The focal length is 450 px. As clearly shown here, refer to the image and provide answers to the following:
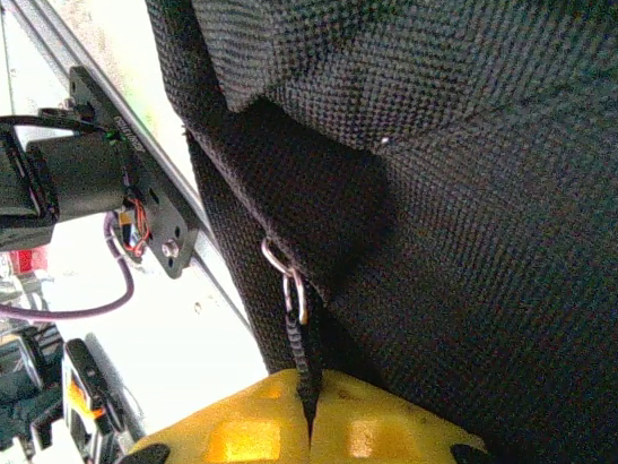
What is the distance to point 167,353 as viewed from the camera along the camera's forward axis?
428 millimetres

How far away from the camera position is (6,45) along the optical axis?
53.0 cm

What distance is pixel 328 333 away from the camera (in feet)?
0.294

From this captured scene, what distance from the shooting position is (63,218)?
322mm

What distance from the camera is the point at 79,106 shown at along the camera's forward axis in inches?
14.58

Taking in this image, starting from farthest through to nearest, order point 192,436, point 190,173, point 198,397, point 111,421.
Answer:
point 111,421 → point 198,397 → point 190,173 → point 192,436

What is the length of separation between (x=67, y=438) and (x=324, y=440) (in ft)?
3.301

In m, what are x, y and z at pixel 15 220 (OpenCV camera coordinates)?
(-0.185, -0.007, 0.278)

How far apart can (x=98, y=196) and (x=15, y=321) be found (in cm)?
49.1

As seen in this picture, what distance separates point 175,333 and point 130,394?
0.235 metres

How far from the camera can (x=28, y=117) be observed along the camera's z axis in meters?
0.314

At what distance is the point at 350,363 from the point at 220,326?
10.00 inches

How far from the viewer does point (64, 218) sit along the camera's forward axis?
0.323 meters

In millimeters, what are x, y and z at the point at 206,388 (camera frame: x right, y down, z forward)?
(-89, 135, 383)

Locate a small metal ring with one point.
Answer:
(287,278)

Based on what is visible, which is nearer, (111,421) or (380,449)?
(380,449)

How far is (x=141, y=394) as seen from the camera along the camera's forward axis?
0.531 m

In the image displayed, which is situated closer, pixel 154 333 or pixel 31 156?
pixel 31 156
